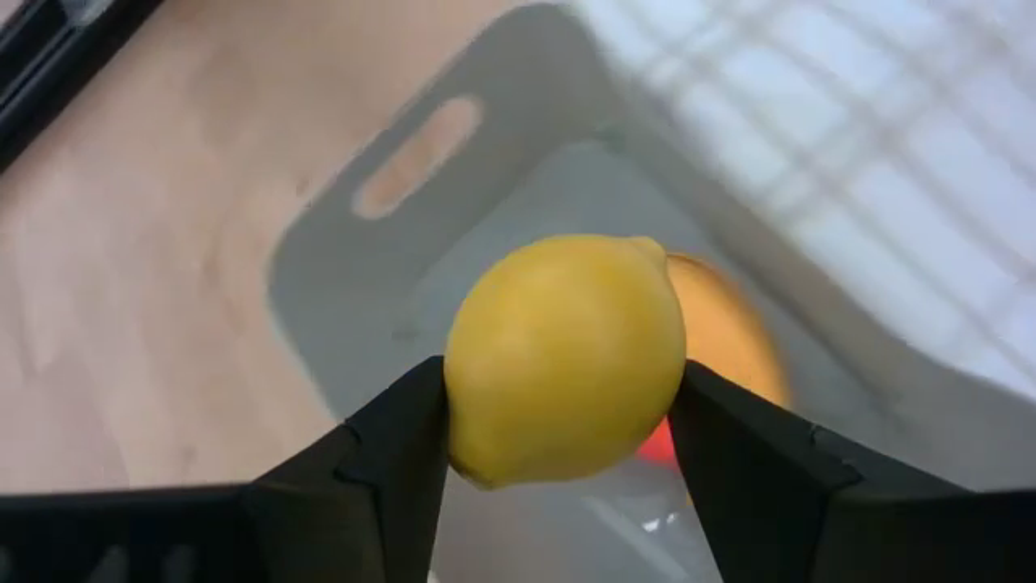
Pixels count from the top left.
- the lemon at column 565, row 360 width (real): 0.037 m.
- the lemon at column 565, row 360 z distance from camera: 0.073 m.
